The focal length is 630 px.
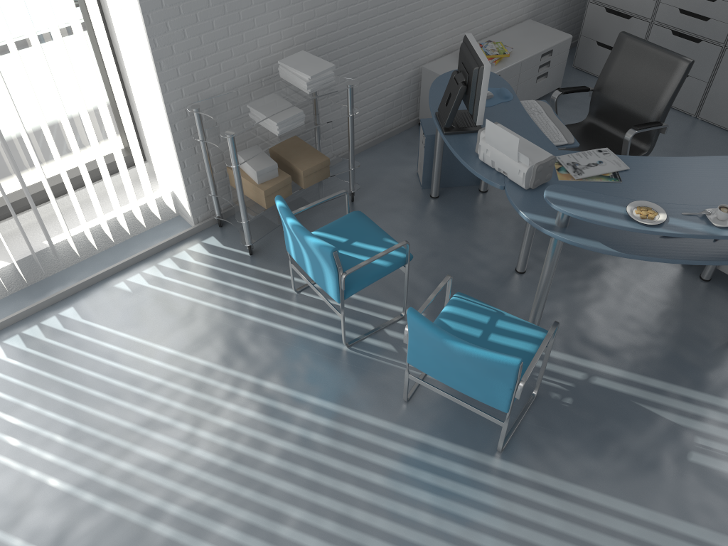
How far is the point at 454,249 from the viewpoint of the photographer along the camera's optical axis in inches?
151

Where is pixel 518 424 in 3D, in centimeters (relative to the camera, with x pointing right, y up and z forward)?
(72, -71, 294)

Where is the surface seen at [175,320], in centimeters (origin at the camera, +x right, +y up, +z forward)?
(-102, -26, 342)

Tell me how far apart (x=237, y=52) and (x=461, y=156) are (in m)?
1.38

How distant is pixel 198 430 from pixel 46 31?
7.34 feet

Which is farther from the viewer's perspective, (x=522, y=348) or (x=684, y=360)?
(x=684, y=360)

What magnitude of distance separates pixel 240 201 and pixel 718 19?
3.61m

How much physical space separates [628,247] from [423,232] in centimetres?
146

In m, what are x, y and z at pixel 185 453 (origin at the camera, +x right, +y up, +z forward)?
(-0.81, -0.82, 2.84)

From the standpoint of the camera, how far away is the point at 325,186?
4.08 m

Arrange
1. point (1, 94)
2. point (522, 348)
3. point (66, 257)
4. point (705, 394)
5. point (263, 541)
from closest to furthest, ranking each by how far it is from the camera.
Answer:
point (263, 541)
point (522, 348)
point (705, 394)
point (1, 94)
point (66, 257)

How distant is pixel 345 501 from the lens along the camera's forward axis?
268 centimetres

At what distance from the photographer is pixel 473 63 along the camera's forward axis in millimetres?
3089

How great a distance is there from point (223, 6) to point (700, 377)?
3075 mm

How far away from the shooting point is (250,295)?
3.55 m

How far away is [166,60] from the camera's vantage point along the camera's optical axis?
323 cm

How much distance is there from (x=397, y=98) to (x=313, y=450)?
108 inches

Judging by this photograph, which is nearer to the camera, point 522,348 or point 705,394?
point 522,348

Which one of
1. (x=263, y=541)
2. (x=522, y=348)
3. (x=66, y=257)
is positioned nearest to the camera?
(x=263, y=541)

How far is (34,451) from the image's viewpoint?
286cm

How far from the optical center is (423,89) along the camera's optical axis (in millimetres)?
4609

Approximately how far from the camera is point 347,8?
12.6 ft
